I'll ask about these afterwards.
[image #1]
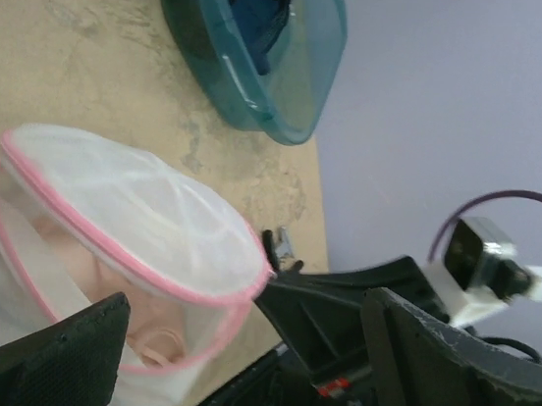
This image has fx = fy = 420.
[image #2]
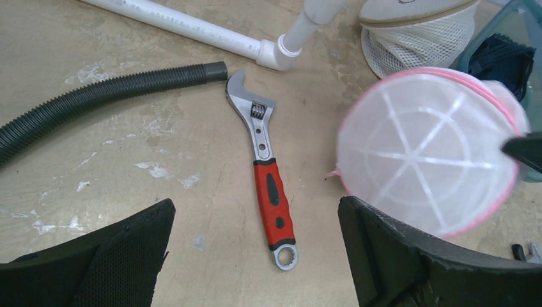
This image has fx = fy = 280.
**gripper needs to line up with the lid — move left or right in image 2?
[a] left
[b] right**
b

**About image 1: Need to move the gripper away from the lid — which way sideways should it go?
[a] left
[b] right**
b

